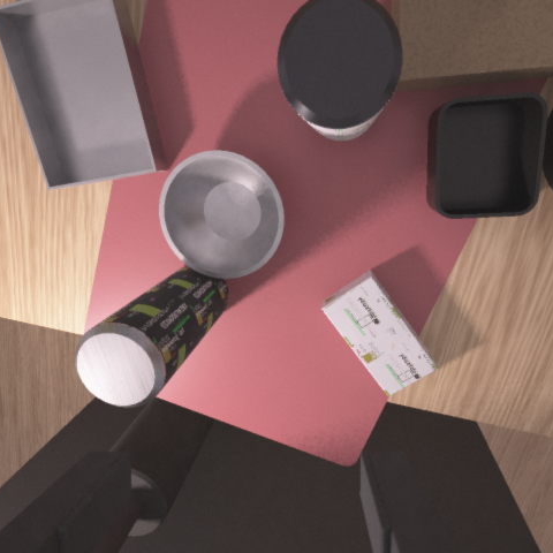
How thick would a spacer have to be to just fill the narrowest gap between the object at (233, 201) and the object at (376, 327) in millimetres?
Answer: 60 millimetres.
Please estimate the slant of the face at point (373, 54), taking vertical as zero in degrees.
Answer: 90 degrees.
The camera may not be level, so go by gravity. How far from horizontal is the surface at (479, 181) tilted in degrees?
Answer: 0 degrees.
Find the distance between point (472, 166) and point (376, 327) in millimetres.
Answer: 142 millimetres.
